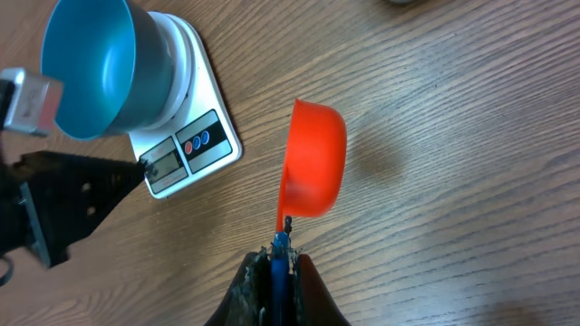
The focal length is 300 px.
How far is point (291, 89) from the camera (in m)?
0.32
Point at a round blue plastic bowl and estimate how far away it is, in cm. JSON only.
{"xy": [105, 55], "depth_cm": 38.1}
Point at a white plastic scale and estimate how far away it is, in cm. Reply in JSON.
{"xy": [188, 145], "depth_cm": 35.5}
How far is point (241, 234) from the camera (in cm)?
34.5
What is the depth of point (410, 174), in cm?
26.4
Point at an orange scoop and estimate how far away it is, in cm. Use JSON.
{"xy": [313, 170], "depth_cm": 13.6}
